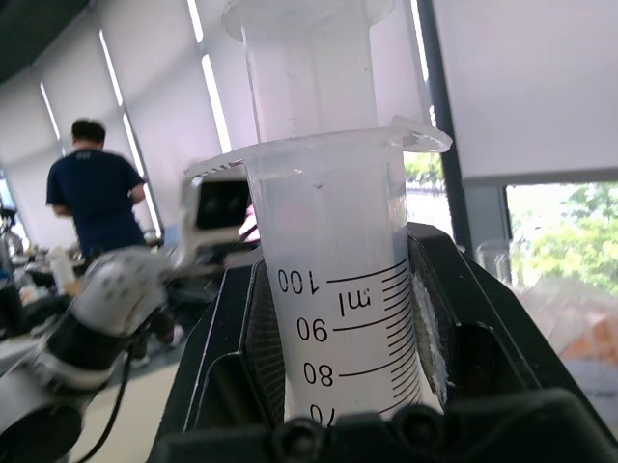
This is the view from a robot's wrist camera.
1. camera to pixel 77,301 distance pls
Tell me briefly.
I'd say 12.0 in.
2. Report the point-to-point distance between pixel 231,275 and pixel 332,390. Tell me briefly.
Around 1.3 in.
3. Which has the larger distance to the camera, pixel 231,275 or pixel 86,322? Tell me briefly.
Probably pixel 86,322.
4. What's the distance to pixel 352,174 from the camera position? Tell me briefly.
It's about 2.9 in away.
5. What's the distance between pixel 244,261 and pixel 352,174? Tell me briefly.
About 1.2 in.
